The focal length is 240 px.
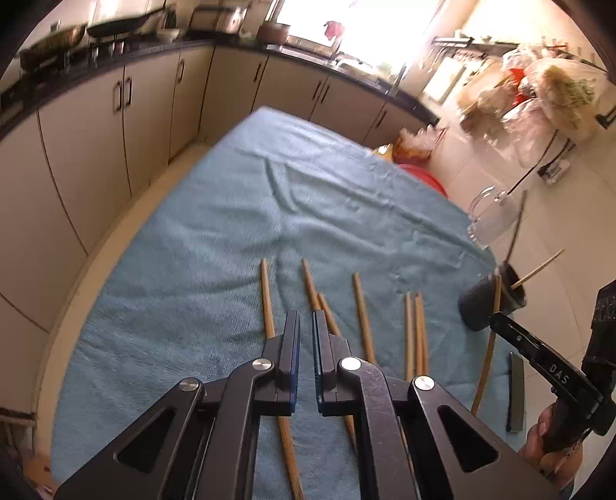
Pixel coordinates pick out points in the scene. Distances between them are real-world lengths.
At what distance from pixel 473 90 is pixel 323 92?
0.834 meters

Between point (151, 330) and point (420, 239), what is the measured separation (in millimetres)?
403

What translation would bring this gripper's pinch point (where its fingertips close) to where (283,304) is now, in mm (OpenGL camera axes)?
(-20, -10, -86)

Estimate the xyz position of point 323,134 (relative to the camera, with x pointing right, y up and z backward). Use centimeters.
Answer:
(4.0, 27.3, -48.1)

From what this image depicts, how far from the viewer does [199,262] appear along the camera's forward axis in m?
0.206

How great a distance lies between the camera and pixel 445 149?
39.62 inches

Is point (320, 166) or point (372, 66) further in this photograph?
point (372, 66)

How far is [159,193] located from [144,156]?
0.818 ft

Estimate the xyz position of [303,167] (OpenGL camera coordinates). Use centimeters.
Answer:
(-0.4, 14.3, -36.4)

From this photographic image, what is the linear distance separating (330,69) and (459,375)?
4.726 ft

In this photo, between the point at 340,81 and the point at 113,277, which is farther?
the point at 340,81

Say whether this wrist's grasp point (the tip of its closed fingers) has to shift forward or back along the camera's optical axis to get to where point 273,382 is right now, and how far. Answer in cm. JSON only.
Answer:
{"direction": "back", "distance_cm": 5.6}

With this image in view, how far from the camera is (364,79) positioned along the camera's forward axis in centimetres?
111.0

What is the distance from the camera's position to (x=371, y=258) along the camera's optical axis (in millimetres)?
299

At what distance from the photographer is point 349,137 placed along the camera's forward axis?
1335mm

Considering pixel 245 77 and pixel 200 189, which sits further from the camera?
pixel 245 77

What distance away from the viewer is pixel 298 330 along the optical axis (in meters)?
0.105

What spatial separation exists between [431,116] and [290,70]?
3.022 ft

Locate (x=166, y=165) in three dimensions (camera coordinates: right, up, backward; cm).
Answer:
(-85.6, 55.6, -120.0)

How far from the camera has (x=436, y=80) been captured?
1110mm

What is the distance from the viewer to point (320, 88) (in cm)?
111.7

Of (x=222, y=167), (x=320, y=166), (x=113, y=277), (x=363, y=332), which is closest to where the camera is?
(x=113, y=277)

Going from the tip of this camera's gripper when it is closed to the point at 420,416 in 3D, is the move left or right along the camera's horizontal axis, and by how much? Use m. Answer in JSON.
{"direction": "right", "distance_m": 0.035}

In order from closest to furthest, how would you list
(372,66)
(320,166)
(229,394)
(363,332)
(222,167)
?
1. (229,394)
2. (363,332)
3. (222,167)
4. (320,166)
5. (372,66)

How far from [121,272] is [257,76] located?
4.649 ft

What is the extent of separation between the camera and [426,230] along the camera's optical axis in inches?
15.95

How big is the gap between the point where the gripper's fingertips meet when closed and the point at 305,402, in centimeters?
9.4
